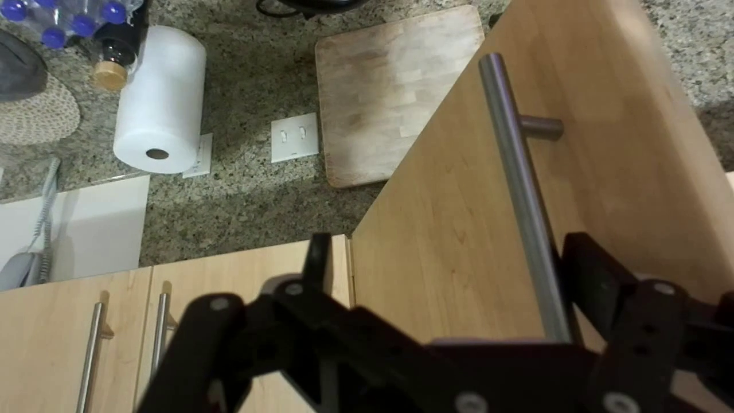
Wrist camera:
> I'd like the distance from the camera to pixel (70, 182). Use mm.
1078
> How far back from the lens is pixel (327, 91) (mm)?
944
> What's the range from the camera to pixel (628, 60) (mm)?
158
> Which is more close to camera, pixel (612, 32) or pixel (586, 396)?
pixel (586, 396)
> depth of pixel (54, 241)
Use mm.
1021
